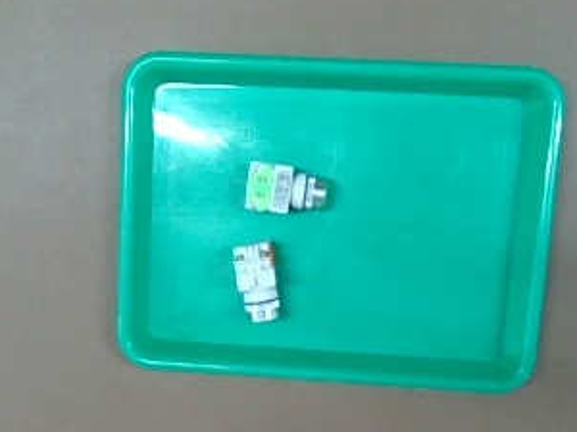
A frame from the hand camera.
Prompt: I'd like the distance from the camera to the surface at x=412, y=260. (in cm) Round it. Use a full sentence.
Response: The surface at x=412, y=260 is at a depth of 61 cm.

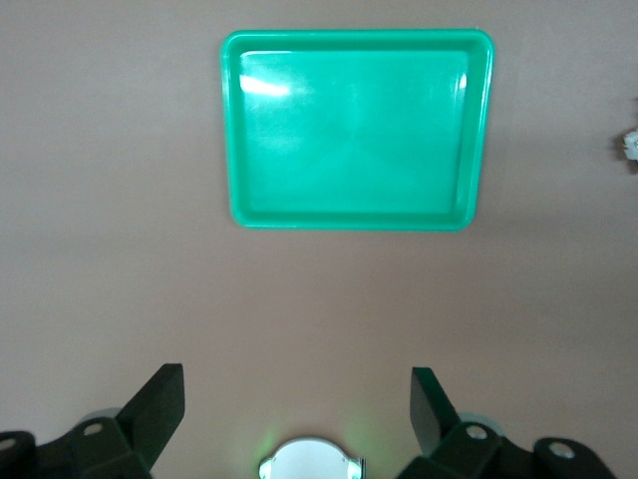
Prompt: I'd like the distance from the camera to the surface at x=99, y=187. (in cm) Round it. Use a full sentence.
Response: The surface at x=99, y=187 is at a depth of 56 cm.

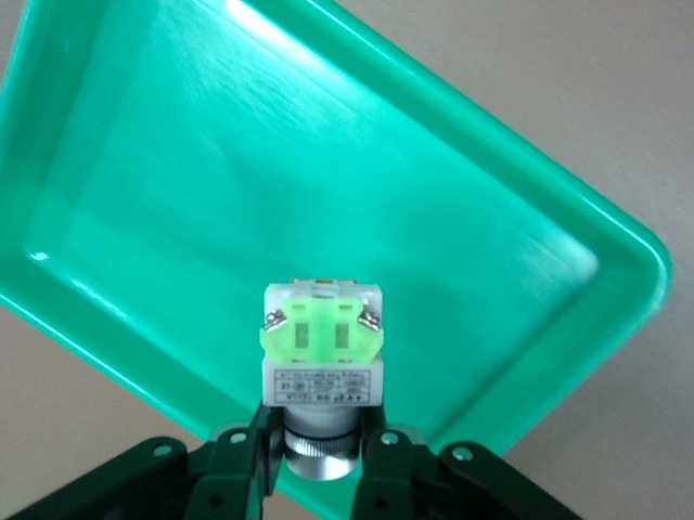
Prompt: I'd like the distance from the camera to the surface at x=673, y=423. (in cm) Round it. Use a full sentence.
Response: The surface at x=673, y=423 is at a depth of 24 cm.

